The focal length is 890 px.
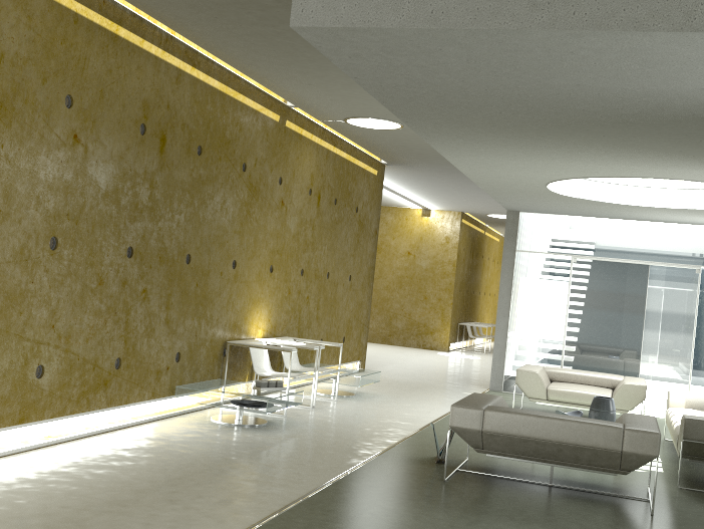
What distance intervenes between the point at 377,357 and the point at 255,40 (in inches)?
411

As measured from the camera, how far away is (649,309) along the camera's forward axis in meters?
12.6

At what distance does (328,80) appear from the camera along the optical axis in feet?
28.2

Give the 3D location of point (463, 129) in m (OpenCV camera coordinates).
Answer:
(0.90, -1.08, 7.16)

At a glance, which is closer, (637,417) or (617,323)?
(637,417)

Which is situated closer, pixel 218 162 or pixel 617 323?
pixel 218 162

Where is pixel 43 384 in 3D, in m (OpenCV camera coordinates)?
(-2.17, 0.85, 6.28)

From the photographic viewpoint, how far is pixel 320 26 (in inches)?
183

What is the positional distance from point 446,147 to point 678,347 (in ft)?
20.3

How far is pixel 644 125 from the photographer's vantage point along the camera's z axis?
629 centimetres

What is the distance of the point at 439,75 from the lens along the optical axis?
544 cm

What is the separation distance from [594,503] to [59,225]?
4266 mm

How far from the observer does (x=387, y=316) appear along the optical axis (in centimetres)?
2117

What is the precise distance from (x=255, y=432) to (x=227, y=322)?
5.26ft

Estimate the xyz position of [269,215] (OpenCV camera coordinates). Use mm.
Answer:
(-915, -544, 9857)

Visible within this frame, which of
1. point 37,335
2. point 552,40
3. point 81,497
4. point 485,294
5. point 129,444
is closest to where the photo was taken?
point 552,40

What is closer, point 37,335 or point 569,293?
point 37,335

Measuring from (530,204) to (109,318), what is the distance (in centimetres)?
685

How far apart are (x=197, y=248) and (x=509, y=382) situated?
255 inches

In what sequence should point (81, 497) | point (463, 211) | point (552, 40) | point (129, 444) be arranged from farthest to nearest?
point (463, 211)
point (129, 444)
point (81, 497)
point (552, 40)

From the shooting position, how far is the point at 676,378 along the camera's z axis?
40.9 ft

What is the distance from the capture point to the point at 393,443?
793 centimetres

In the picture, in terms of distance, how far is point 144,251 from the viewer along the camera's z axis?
292 inches
